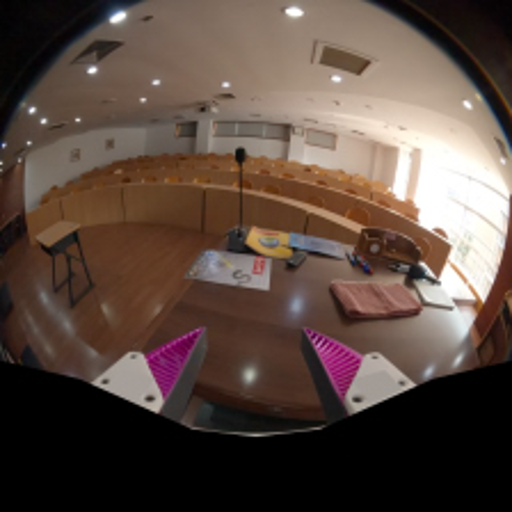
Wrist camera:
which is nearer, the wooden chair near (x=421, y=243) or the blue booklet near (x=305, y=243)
The blue booklet.
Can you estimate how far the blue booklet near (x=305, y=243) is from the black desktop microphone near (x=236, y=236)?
33.9 cm.
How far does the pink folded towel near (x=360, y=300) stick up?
2.4 cm.
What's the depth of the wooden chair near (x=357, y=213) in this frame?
269.1 cm.
